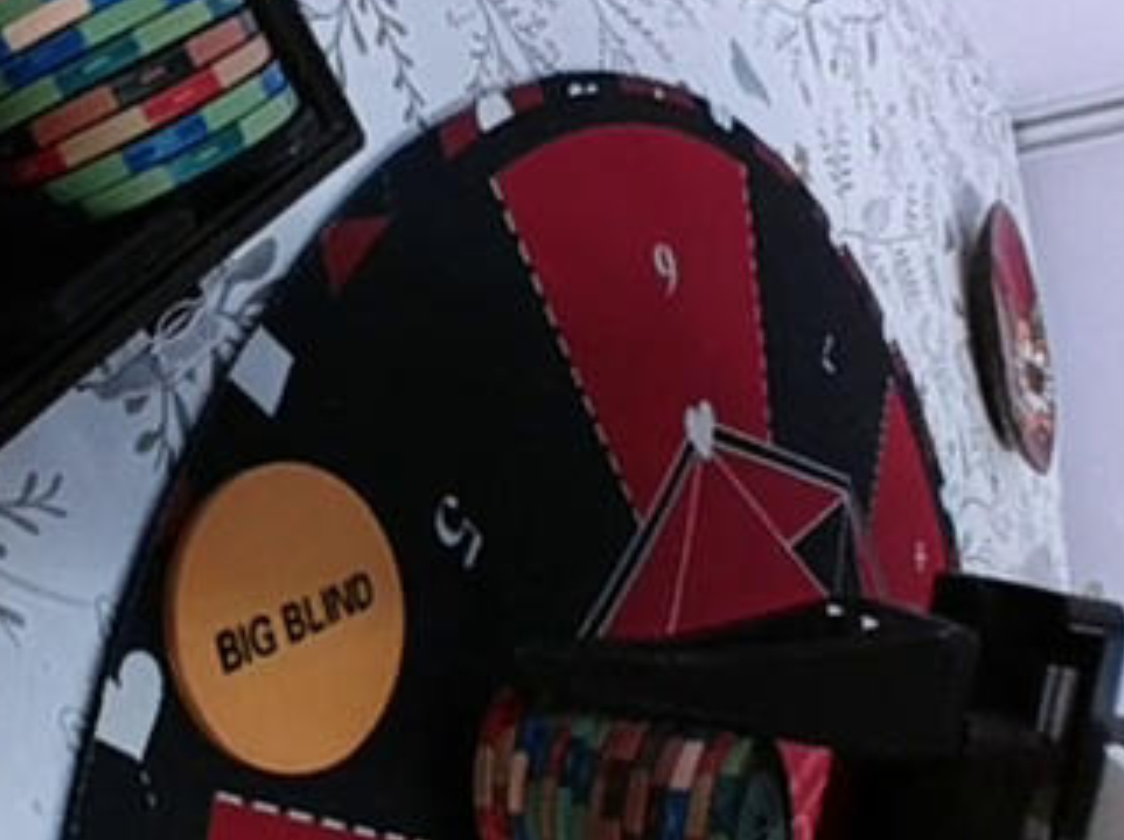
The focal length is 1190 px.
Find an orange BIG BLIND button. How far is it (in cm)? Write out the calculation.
Position in the image: (285, 624)
Edges: (283, 463), (283, 771)
Size in pixels = 771 - 463 = 308 px
Actual size ≈ 4.8 cm
Distance from the camera = focal length × actual size / size in pixels = 1190 × 4.8 / 308 = 18.5 cm
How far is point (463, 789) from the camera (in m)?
0.21
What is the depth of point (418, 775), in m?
0.20
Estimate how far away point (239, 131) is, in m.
0.13
